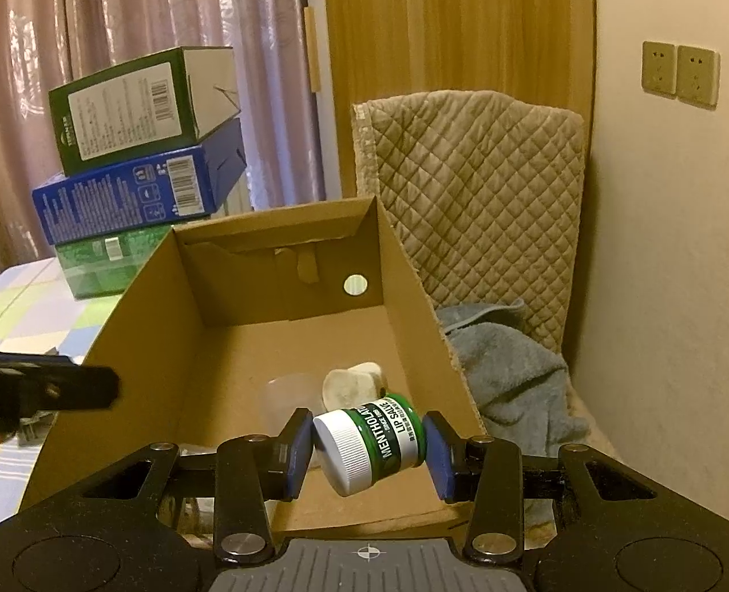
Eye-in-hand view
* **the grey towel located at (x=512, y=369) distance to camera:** 25 in
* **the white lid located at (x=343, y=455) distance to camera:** 5 in
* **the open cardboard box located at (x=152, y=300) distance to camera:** 13 in
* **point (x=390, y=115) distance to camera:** 25 in
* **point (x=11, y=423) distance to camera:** 3 in
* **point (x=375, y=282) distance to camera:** 18 in
